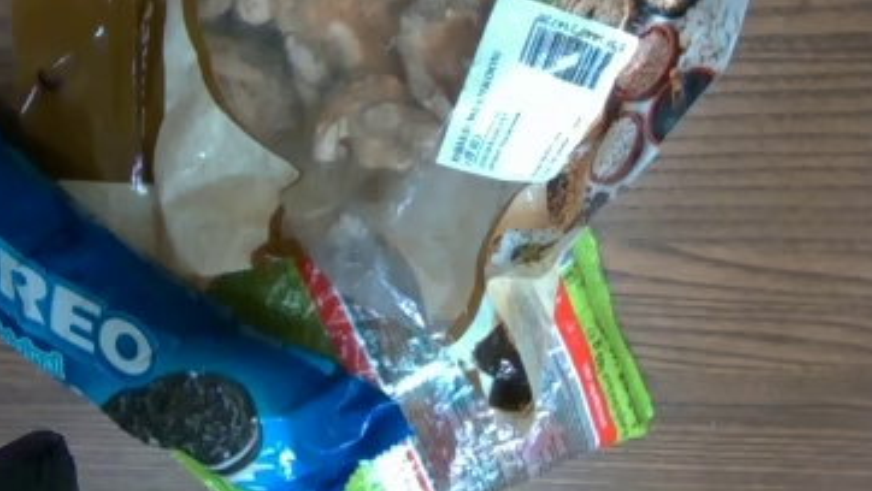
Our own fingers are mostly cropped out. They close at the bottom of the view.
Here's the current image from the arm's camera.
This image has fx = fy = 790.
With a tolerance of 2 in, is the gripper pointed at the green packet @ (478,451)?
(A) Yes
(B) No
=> B
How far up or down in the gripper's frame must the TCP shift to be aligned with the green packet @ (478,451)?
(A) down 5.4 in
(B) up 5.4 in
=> A
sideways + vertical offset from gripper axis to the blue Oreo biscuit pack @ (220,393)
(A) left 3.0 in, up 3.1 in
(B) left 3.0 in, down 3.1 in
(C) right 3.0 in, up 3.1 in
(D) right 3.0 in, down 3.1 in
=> B
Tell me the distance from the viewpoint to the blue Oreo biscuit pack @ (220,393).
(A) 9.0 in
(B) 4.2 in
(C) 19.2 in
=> A
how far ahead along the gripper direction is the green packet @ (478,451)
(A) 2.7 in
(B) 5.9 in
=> B
